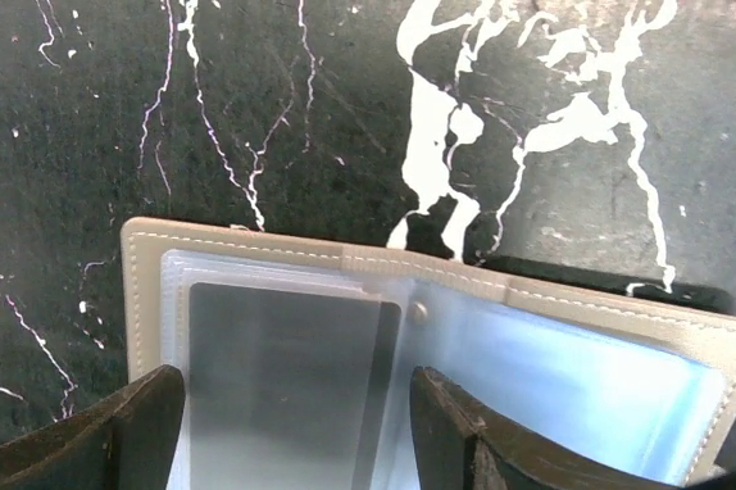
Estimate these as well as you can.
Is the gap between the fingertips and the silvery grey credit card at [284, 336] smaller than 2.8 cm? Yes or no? yes
